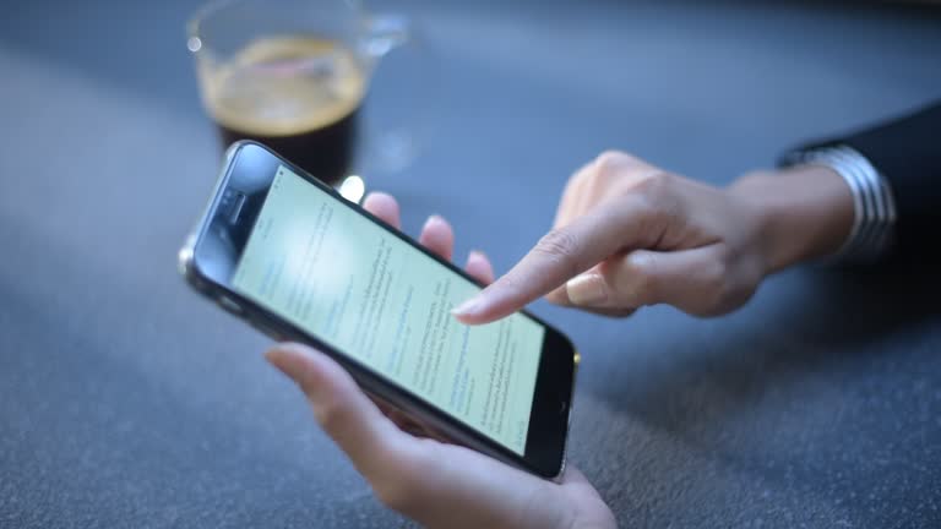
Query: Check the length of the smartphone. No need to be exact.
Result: About 0.13 meters
